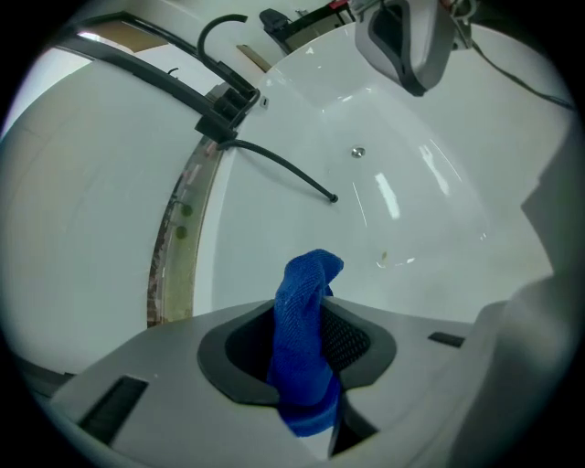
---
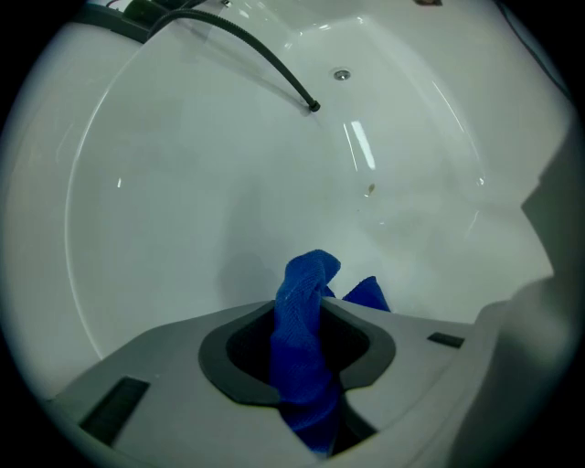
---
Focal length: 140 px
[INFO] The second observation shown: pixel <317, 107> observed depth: 23.1cm.
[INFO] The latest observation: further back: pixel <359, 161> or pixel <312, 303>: Pixel <359, 161>.
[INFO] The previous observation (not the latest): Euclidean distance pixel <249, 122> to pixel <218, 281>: 34.7cm.
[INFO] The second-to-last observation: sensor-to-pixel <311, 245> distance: 26.7cm.
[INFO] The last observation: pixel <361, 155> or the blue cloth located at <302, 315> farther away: Pixel <361, 155>.
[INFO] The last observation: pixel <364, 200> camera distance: 32.3cm.
